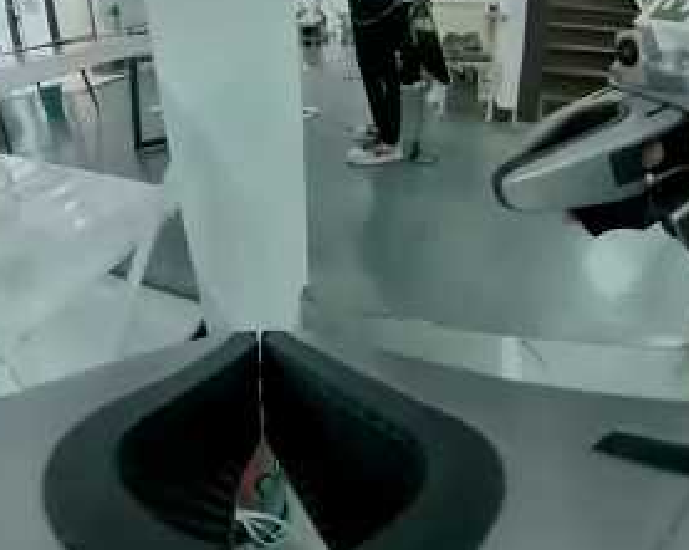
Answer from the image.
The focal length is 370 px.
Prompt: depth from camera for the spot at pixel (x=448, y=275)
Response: 48.7 inches

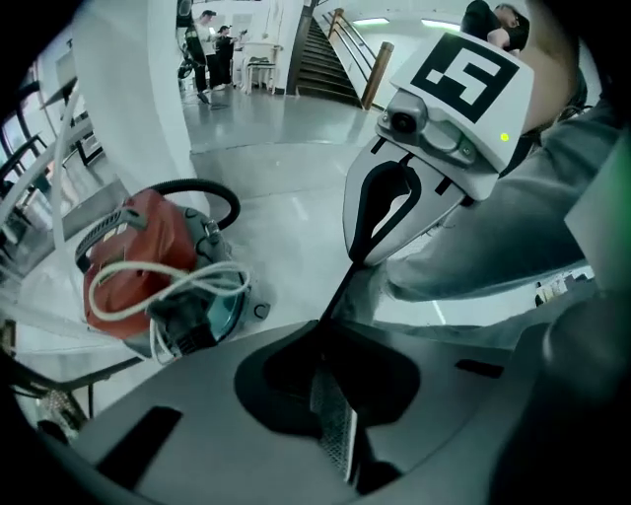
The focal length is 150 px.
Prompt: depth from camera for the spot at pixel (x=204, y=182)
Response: 13.7 inches

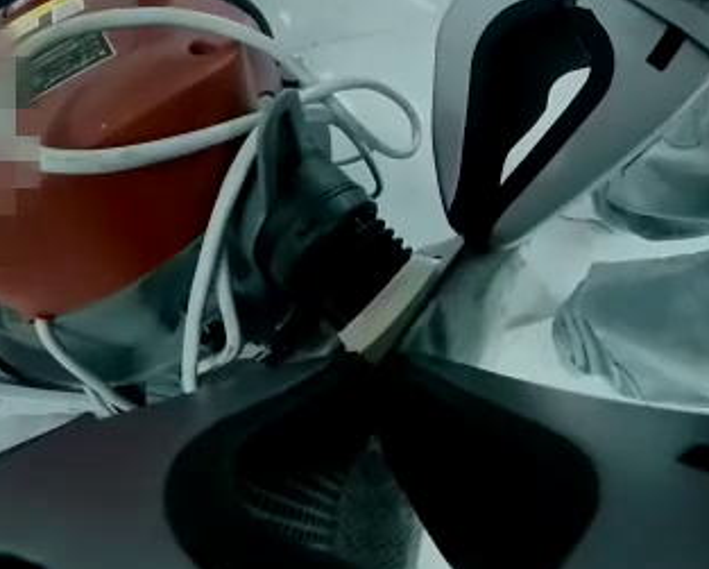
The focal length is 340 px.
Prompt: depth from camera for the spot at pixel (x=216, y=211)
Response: 5.0 inches

